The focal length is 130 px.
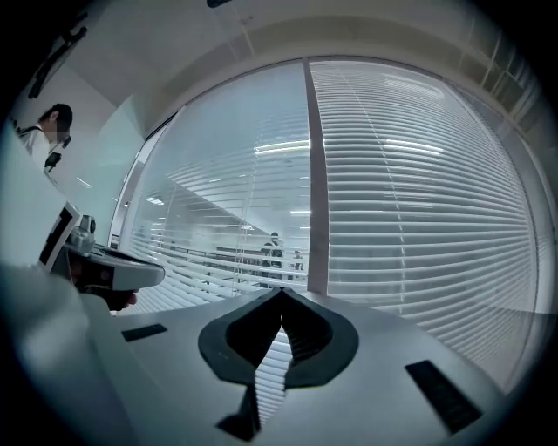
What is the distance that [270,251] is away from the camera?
0.255 meters

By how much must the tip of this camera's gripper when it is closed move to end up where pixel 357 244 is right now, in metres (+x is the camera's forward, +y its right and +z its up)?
(0.100, 0.140, 0.013)

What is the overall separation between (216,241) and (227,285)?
10.5 centimetres

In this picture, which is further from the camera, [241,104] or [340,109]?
[241,104]

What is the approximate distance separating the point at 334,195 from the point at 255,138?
287 mm

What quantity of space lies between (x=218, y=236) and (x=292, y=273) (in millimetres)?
195

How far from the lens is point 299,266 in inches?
9.12

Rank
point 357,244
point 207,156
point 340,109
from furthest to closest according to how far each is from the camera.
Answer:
1. point 207,156
2. point 340,109
3. point 357,244

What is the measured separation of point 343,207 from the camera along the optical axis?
22.3cm

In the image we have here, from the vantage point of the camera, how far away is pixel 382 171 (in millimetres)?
221

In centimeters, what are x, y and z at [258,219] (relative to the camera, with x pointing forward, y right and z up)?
(28.0, -4.6, 0.5)

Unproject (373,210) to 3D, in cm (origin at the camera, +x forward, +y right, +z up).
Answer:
(21.0, 17.0, 2.0)

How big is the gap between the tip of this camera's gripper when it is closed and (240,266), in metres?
0.183

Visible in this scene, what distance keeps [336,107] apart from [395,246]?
391 mm

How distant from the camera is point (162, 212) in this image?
40.0cm

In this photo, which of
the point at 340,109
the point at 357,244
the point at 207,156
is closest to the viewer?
the point at 357,244

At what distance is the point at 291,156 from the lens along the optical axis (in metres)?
0.293

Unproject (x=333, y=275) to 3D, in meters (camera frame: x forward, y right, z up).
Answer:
(0.202, 0.089, -0.091)

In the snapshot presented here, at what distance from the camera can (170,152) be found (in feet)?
1.721

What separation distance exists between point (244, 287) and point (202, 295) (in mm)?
128

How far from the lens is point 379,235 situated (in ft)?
0.643

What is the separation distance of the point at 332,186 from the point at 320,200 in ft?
0.127

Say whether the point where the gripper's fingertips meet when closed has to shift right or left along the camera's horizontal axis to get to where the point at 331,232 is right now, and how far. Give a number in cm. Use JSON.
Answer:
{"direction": "right", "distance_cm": 9.7}

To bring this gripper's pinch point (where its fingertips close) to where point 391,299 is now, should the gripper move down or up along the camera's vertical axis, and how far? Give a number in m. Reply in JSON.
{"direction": "down", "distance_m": 0.082}

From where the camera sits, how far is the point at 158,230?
15.12 inches

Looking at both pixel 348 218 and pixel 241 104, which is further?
pixel 241 104

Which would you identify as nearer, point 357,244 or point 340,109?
point 357,244
